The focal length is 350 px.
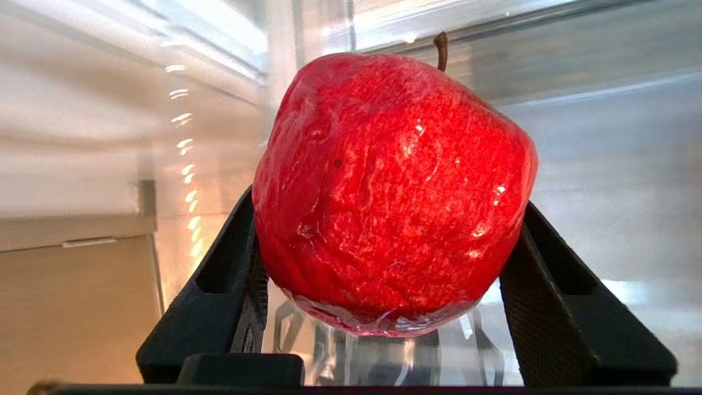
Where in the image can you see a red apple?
(391, 187)

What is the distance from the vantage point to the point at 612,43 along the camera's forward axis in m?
0.239

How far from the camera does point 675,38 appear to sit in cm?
22.7

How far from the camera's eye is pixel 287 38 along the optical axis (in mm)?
265

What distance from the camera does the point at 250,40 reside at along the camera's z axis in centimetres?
26.3
